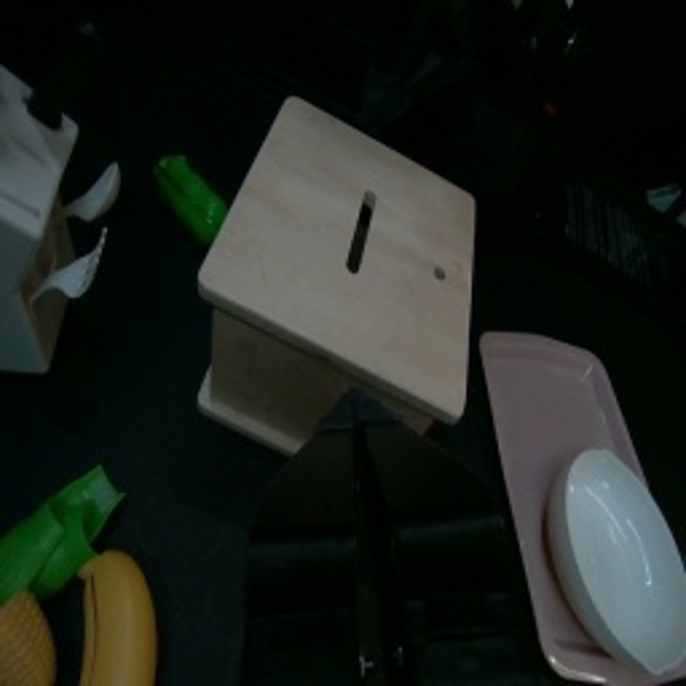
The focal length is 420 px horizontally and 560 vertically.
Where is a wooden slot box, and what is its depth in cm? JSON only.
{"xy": [336, 255], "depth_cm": 24.8}
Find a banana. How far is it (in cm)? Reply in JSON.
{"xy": [111, 625], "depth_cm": 21.0}
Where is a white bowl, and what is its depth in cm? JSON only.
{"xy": [623, 545], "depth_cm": 31.9}
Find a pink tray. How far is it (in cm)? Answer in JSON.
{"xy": [534, 513], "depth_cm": 32.8}
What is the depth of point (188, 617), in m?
0.24
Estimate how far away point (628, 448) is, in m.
0.38
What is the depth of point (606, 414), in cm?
39.9
